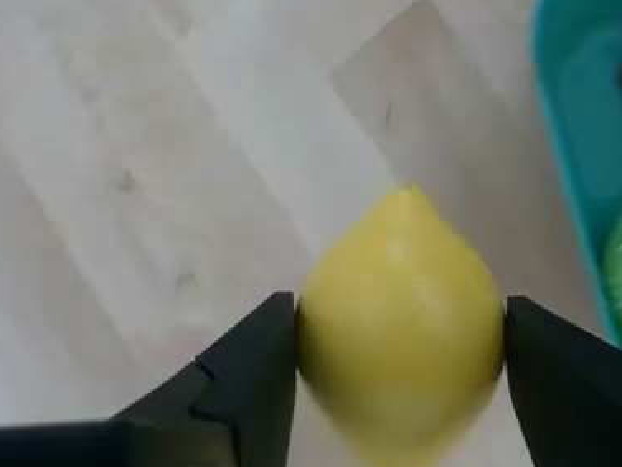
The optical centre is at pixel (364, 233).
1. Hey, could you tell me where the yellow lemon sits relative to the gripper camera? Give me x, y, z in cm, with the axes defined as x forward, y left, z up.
(9.1, -0.6, -1.2)
